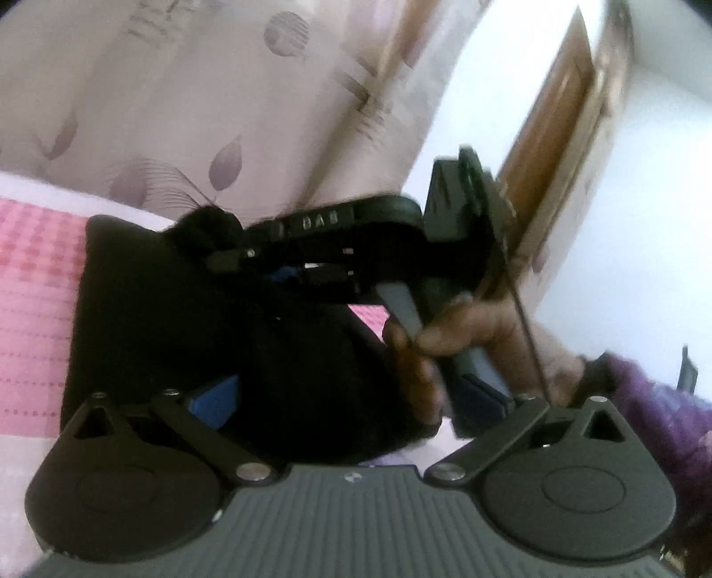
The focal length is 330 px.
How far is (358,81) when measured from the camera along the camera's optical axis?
1.695 feet

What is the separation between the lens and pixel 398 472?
0.061m

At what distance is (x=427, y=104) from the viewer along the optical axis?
0.627 metres

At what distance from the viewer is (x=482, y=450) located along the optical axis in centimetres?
6.7

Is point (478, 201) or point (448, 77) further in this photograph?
point (448, 77)

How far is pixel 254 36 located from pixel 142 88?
18.0 cm

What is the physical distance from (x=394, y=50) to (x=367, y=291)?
516 millimetres

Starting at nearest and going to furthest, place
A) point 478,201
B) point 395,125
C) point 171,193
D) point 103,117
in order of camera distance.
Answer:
1. point 478,201
2. point 103,117
3. point 171,193
4. point 395,125

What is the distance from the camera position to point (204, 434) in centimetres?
7.2

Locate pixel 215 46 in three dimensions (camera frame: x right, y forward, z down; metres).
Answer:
(-0.198, 0.343, -0.351)

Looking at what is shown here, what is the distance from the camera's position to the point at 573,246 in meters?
1.324

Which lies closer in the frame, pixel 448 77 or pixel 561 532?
pixel 561 532

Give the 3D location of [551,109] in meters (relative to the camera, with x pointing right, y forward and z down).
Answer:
(0.790, 1.007, -0.734)

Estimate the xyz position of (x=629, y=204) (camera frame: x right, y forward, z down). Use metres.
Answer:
(1.301, 1.127, -0.419)

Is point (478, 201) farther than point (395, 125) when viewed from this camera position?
No

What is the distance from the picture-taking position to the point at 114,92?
0.289 metres

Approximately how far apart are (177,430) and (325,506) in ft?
0.150

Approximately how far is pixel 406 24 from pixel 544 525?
70.3cm

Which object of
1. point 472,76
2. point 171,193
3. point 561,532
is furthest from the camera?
point 472,76

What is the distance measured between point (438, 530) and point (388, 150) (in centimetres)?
67.6

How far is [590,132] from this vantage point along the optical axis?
3.469 feet

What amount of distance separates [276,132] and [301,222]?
37.0 cm

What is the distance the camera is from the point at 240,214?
0.536m
